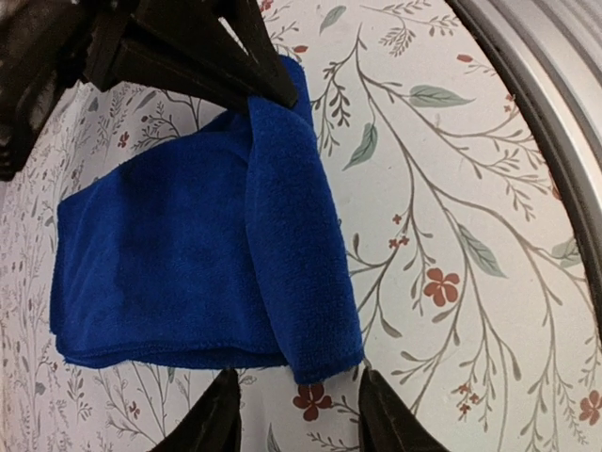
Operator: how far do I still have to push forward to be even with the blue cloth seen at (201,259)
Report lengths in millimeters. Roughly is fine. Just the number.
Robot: 78
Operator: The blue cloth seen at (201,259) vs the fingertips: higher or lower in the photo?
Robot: higher
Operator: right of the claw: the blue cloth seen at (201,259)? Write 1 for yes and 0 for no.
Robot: 0
